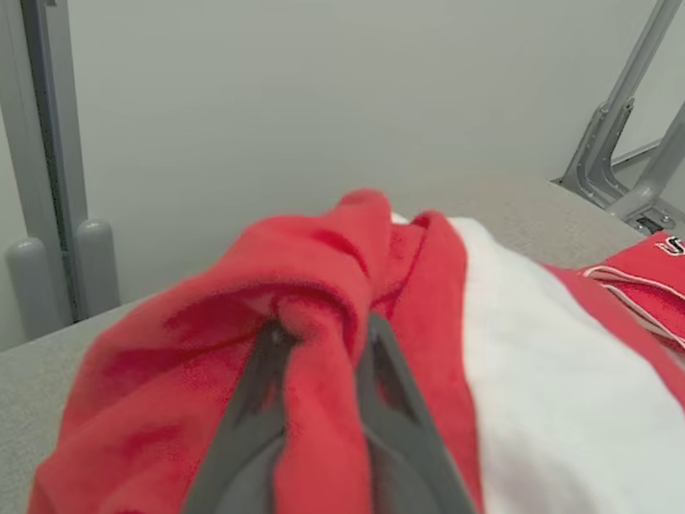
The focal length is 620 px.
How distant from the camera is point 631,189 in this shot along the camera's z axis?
128.6cm

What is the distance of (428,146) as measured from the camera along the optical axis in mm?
973

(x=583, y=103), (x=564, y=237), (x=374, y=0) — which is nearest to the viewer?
(x=564, y=237)

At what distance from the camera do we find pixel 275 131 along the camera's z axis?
2.491 ft

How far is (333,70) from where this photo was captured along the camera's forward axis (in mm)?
762

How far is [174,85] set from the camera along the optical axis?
2.088 feet

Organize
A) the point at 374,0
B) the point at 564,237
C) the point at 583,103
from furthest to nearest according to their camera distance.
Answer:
1. the point at 583,103
2. the point at 374,0
3. the point at 564,237

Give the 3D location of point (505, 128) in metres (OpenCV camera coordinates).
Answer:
(0.281, -0.221, 1.077)

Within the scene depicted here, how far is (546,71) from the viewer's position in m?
1.050

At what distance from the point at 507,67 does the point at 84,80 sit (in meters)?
0.650

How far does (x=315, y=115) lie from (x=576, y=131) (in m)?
0.687

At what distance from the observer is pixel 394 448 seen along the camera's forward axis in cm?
7.2

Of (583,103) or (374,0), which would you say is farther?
(583,103)

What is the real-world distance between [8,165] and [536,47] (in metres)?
0.783

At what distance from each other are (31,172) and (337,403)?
0.609 m

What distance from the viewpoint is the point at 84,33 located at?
0.553 meters

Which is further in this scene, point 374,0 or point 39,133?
point 374,0

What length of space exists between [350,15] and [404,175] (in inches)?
12.04

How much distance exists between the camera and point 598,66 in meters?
1.147

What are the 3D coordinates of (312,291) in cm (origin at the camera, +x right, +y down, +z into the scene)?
(-0.4, 0.5, 9.0)

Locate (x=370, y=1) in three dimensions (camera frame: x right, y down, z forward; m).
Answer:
(0.033, -0.298, 0.736)

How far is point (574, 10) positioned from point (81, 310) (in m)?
0.858
